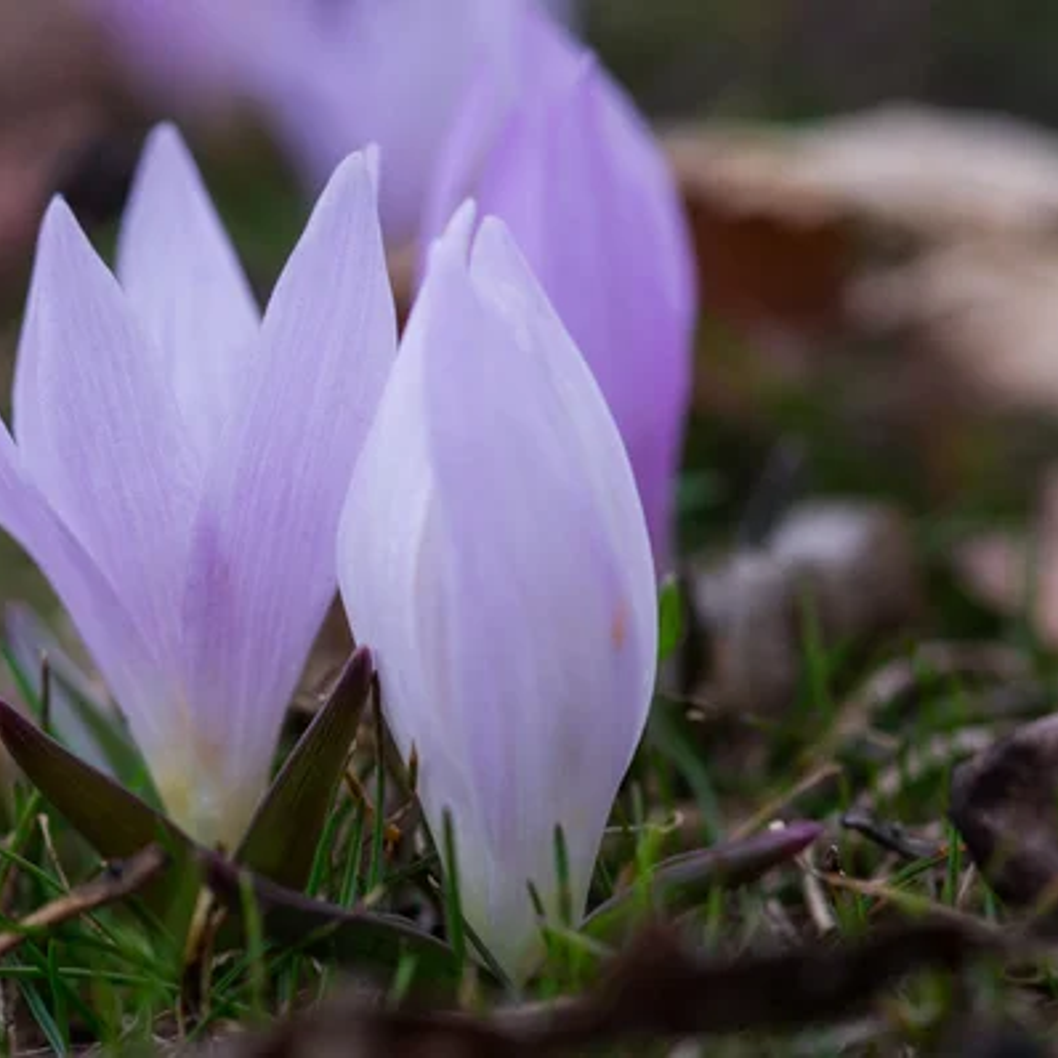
As far as I can tell, the white crocus petal located at (506,586) is 17.1cm from the camera.
Pixel (594,509) and the white crocus petal located at (506,586) are 0.7cm apart.
Pixel (213,753) sits 19.6cm from the camera.
Pixel (511,681) lies at roughly 17.4cm from the camera.
Looking at pixel (594,509) and pixel (639,416), the camera sits closer to pixel (594,509).
